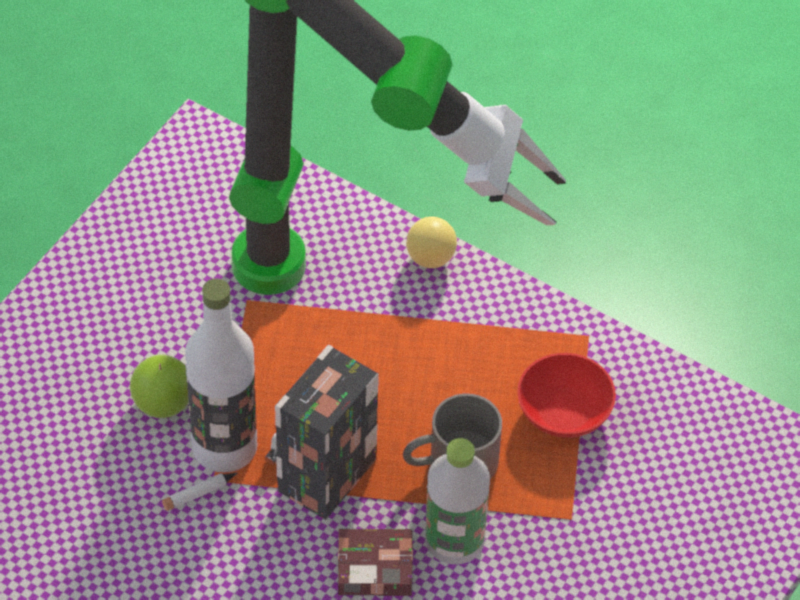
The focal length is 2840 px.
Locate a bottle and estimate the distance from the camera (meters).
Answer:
(457, 504), 3.113 meters

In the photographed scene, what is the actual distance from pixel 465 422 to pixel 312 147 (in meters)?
1.51

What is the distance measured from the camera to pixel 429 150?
4.74m

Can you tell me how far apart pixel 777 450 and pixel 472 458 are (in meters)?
0.43

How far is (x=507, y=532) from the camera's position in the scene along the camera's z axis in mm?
3240

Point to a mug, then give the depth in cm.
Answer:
(462, 423), 330.3 cm

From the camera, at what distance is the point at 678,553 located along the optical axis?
322.8cm

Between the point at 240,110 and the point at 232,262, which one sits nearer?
the point at 232,262

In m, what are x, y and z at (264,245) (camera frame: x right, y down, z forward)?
(-0.161, -0.065, 3.383)

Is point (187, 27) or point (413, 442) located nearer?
point (413, 442)

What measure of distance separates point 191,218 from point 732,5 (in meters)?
1.72

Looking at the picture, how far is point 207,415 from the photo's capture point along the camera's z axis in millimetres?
3191

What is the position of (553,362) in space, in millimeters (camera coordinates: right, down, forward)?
(181, 74, 3349)

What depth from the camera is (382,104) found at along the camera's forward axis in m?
2.99

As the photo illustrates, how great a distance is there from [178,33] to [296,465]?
5.997 ft

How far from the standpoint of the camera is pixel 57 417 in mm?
3323

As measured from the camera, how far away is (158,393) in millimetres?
3274

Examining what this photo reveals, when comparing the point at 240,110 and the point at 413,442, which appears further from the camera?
the point at 240,110

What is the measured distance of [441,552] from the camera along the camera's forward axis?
3.20 m
